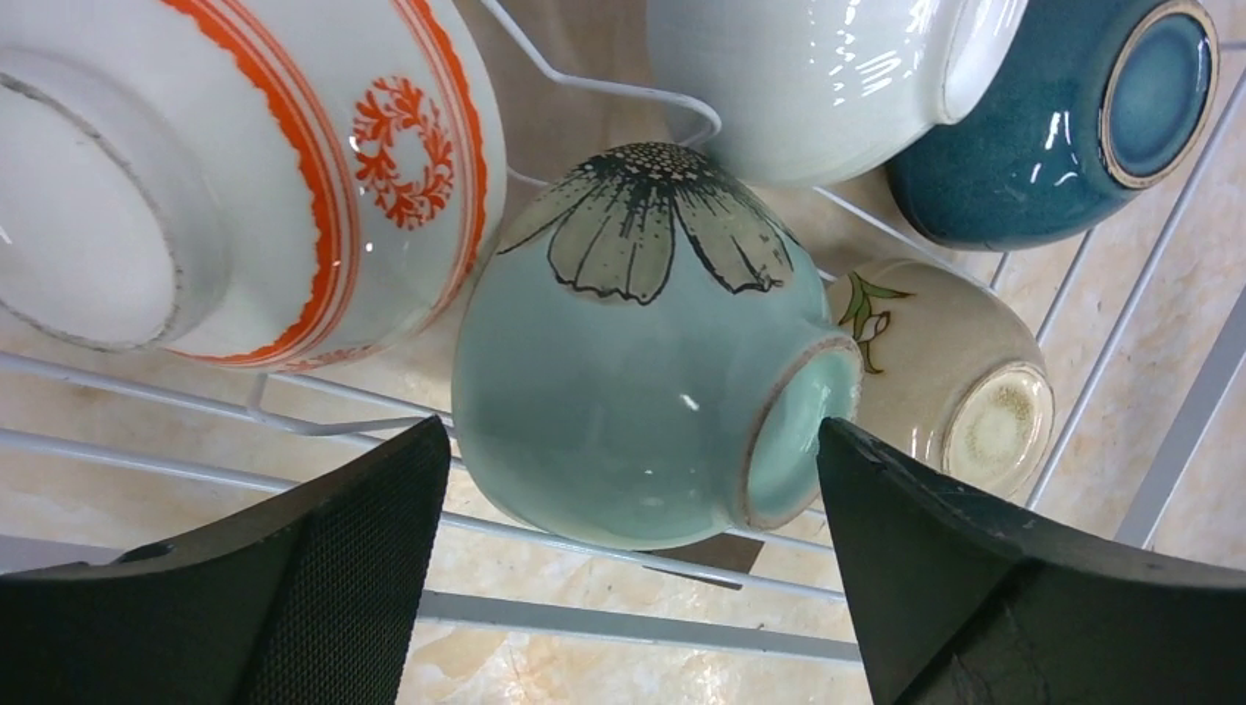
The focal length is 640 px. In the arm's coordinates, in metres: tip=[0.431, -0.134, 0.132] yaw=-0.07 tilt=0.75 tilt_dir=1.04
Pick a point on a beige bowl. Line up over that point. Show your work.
Beige bowl: at (957, 382)
Where the gripper would land: (633, 435)
Gap right in the picture ≈ 0.135 m
Gap up in the picture ≈ -0.007 m (measured in the arm's xy plane; from this camera angle, the point appears above the landing spot)
Picture right, in the arm's axes = (cos(yaw), sin(yaw)) = (cos(-0.07), sin(-0.07)) = (0.998, -0.070)
Picture up, in the arm's axes = (-sin(yaw), cos(yaw)) = (0.070, 0.998)
Move = gap right × picture right + gap up × picture up = 0.135 × (0.998, -0.070) + (-0.007) × (0.070, 0.998) = (0.134, -0.016) m
New position = tip + move = (0.431, -0.134) + (0.134, -0.016) = (0.565, -0.150) m
Distance to move = √(0.134² + (-0.016)²) = 0.135 m
Lined up before moving (within 0.02 m)? 0.135 ≥ 0.02, so no
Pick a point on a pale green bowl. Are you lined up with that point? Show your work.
Pale green bowl: at (648, 382)
Where the gripper would land: (633, 435)
Gap right in the picture ≈ -0.003 m
Gap up in the picture ≈ 0.018 m
Picture right, in the arm's axes = (cos(yaw), sin(yaw)) = (cos(-0.07), sin(-0.07)) = (0.998, -0.070)
Picture up, in the arm's axes = (-sin(yaw), cos(yaw)) = (0.070, 0.998)
Move = gap right × picture right + gap up × picture up = -0.003 × (0.998, -0.070) + 0.018 × (0.070, 0.998) = (-0.002, 0.018) m
New position = tip + move = (0.431, -0.134) + (-0.002, 0.018) = (0.429, -0.116) m
Distance to move = √((-0.002)² + 0.018²) = 0.018 m
Lined up (within 0.02 m)? 0.018 < 0.02, so yes
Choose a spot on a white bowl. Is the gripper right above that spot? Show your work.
White bowl: at (823, 81)
Where the gripper would land: (633, 435)
Gap right in the picture ≈ 0.050 m
Gap up in the picture ≈ 0.082 m
Picture right, in the arm's axes = (cos(yaw), sin(yaw)) = (cos(-0.07), sin(-0.07)) = (0.998, -0.070)
Picture up, in the arm's axes = (-sin(yaw), cos(yaw)) = (0.070, 0.998)
Move = gap right × picture right + gap up × picture up = 0.050 × (0.998, -0.070) + 0.082 × (0.070, 0.998) = (0.056, 0.078) m
New position = tip + move = (0.431, -0.134) + (0.056, 0.078) = (0.487, -0.056) m
Distance to move = √(0.056² + 0.078²) = 0.096 m
Lined up (within 0.02 m)? 0.096 ≥ 0.02, so no
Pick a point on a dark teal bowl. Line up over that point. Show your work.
Dark teal bowl: at (1058, 132)
Where the gripper would land: (633, 435)
Gap right in the picture ≈ 0.164 m
Gap up in the picture ≈ 0.079 m
Picture right, in the arm's axes = (cos(yaw), sin(yaw)) = (cos(-0.07), sin(-0.07)) = (0.998, -0.070)
Picture up, in the arm's axes = (-sin(yaw), cos(yaw)) = (0.070, 0.998)
Move = gap right × picture right + gap up × picture up = 0.164 × (0.998, -0.070) + 0.079 × (0.070, 0.998) = (0.169, 0.067) m
New position = tip + move = (0.431, -0.134) + (0.169, 0.067) = (0.600, -0.067) m
Distance to move = √(0.169² + 0.067²) = 0.182 m
Lined up before moving (within 0.02 m)? 0.182 ≥ 0.02, so no
